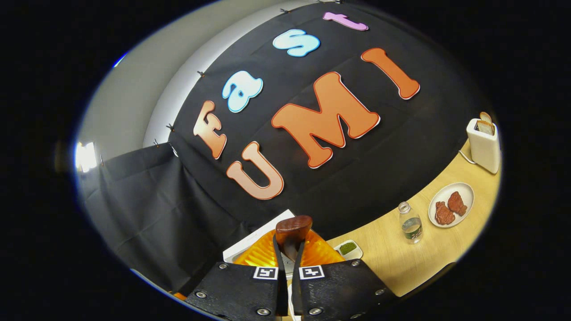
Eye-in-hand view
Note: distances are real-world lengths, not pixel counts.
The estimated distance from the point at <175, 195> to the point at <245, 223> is 481 mm.
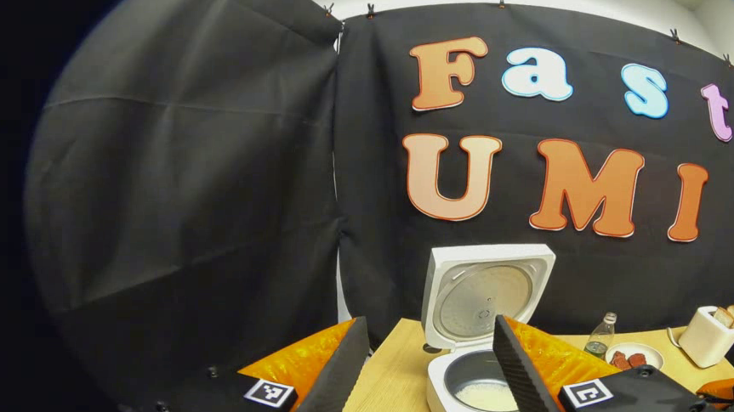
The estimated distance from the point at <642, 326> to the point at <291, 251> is 1229 mm.
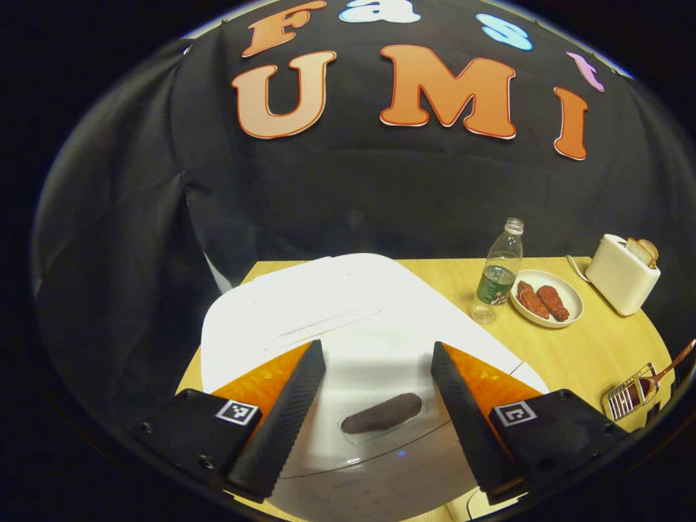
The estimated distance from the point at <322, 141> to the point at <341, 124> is 66 mm.
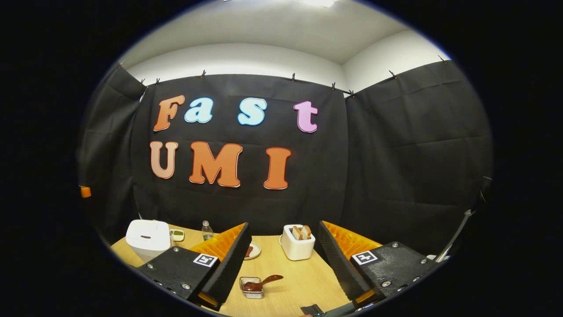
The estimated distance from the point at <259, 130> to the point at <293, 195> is 535 mm.
